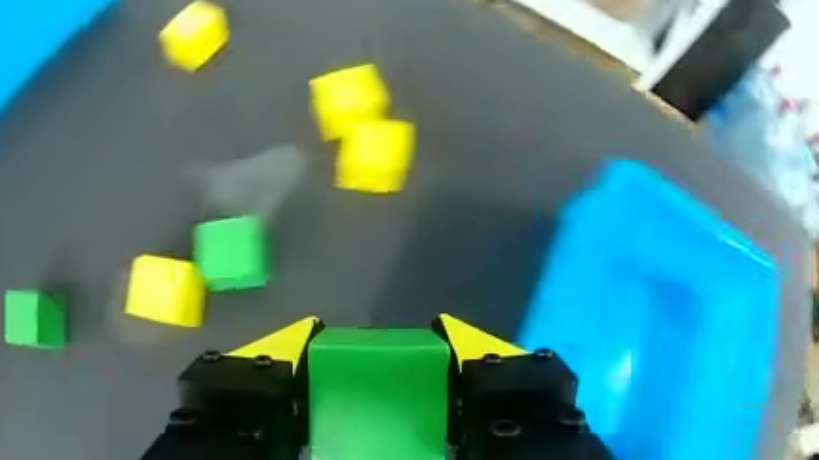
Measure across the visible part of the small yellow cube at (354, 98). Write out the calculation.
Real size ≈ 4.8 cm
Edge pixels: (313, 112), (387, 88)
Apparent size = √((387 - 313)² + (112 - 88)²) = 78 px
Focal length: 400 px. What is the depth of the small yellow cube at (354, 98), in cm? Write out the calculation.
Depth = focal length · real size / apparent size = 400 · 4.8 / 78 = 24.6 cm
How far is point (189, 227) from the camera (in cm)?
21.4
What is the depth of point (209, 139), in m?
0.240
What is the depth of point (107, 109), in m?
0.238
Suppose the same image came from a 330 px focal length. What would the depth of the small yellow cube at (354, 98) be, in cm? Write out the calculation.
Depth = focal length · real size / apparent size = 330 · 4.8 / 78 = 20.3 cm
